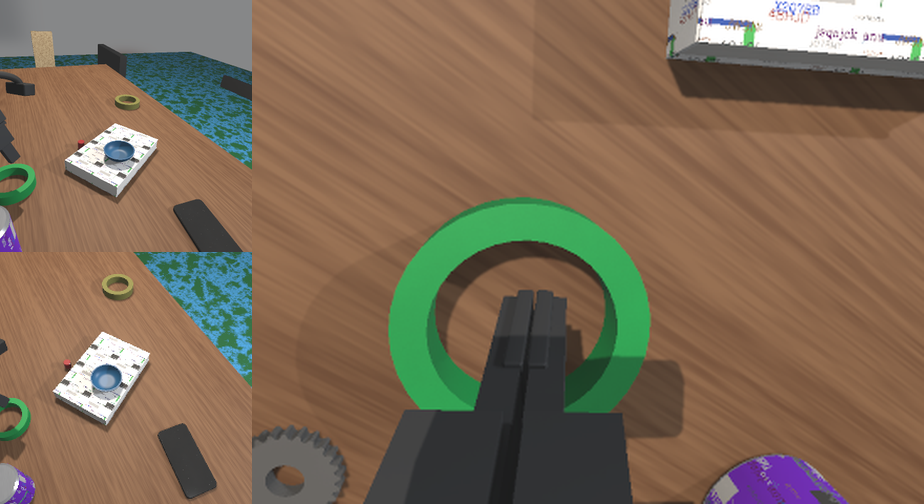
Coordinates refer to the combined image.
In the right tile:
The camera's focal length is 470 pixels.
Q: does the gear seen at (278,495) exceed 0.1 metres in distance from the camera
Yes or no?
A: Yes.
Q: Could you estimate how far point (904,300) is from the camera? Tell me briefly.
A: The camera is separated from point (904,300) by 24.4 centimetres.
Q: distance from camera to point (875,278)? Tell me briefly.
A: The distance from the camera to point (875,278) is 23.8 centimetres.
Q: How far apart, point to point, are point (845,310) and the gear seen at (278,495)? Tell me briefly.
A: The straight-line distance between point (845,310) and the gear seen at (278,495) is 27.9 centimetres.
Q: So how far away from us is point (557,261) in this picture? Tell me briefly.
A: From the viewpoint of this photo, point (557,261) is 20.7 centimetres away.
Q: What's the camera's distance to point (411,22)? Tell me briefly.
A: From the viewpoint of this photo, point (411,22) is 17.7 centimetres away.
